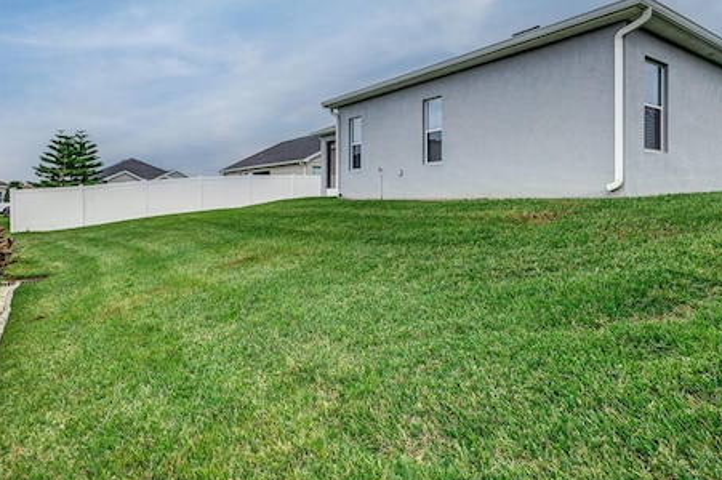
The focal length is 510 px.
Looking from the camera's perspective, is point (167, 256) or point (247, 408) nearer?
point (247, 408)

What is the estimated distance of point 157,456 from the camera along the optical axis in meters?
2.85

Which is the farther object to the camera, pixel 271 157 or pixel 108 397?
pixel 271 157

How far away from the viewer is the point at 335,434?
2.81 metres

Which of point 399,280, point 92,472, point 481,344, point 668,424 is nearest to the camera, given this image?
point 668,424

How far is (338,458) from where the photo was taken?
2.59 metres

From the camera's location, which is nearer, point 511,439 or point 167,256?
point 511,439

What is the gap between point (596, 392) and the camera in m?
2.72

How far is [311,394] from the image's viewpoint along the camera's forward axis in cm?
330

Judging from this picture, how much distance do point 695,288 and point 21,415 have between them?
4.87 meters

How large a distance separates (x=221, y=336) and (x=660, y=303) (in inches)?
140

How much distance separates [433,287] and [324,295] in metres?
1.14

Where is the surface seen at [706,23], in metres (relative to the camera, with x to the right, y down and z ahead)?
(8.65, -5.42, 12.13)

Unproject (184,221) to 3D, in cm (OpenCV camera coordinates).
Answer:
(-518, -58, 1545)

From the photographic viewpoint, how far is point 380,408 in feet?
9.79

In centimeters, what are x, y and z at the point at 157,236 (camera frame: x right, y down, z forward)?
(-492, -13, 1276)

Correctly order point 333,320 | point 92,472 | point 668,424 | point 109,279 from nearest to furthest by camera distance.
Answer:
point 668,424 < point 92,472 < point 333,320 < point 109,279

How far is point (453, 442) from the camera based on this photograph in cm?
257

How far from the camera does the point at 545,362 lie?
10.3 ft

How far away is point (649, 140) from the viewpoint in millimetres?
9268

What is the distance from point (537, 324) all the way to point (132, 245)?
10371 mm

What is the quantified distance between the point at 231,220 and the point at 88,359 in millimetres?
9003

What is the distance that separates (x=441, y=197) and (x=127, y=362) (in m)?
9.24
